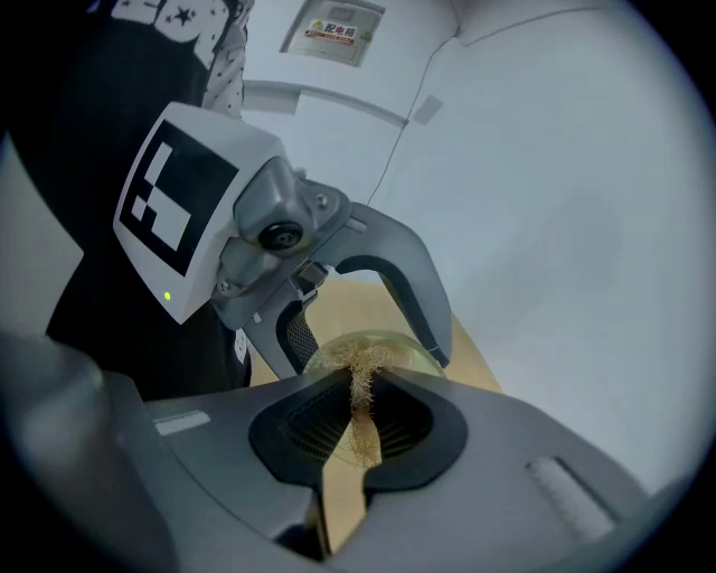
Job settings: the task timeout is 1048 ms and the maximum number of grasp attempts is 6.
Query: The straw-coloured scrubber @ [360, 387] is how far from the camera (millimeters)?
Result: 81 mm
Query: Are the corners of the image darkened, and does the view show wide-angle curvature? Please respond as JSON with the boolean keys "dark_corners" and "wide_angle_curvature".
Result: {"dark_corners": true, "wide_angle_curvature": true}
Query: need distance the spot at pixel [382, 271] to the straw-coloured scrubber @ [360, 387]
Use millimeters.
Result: 70 mm
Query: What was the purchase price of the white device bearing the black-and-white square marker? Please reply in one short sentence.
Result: The price cannot be determined from the photo.
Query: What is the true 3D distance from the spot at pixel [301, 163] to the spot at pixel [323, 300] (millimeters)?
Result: 944 mm
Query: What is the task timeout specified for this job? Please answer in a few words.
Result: 1048 ms
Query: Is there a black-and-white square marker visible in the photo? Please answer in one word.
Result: Yes
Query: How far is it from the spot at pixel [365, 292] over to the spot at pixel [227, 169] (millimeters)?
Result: 482 mm
